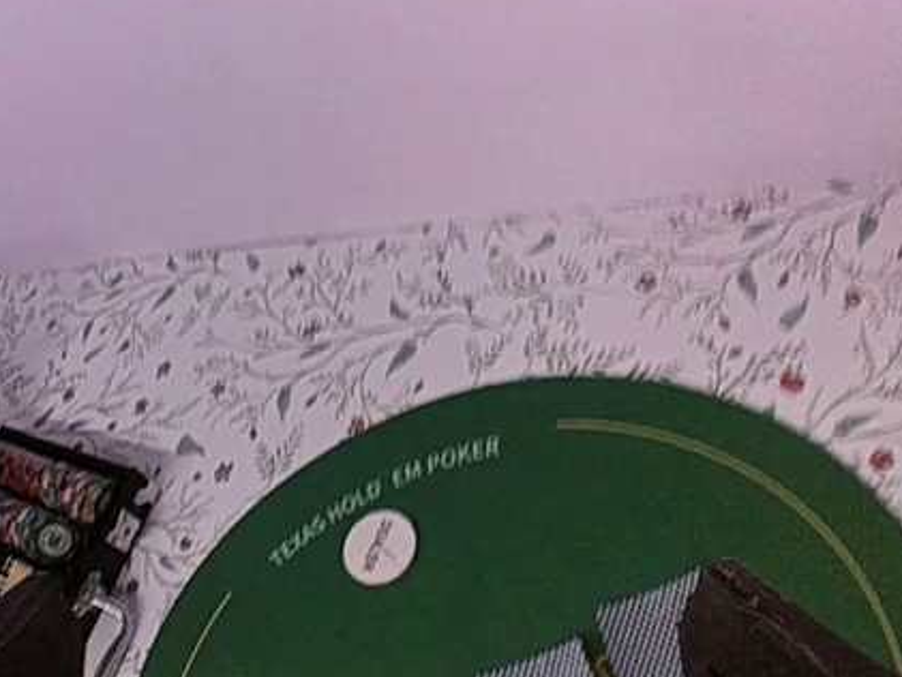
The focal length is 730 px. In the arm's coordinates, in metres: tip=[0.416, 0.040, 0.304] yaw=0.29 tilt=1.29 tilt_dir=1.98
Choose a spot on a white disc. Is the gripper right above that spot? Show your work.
White disc: pixel (380, 543)
Going straight down, the gripper lands: below the picture
Gap right in the picture ≈ -0.119 m
Gap up in the picture ≈ 0.153 m
Picture right, in the arm's axes = (cos(yaw), sin(yaw)) = (cos(0.29), sin(0.29)) = (0.958, 0.286)
Picture up, in the arm's axes = (-sin(yaw), cos(yaw)) = (-0.286, 0.958)
Move = gap right × picture right + gap up × picture up = -0.119 × (0.958, 0.286) + 0.153 × (-0.286, 0.958) = (-0.158, 0.113) m
Target = tip + move = (0.416, 0.040) + (-0.158, 0.113) = (0.258, 0.153) m
Distance to move = √((-0.158)² + 0.113²) = 0.194 m
Lined up (within 0.02 m)? 0.194 ≥ 0.02, so no
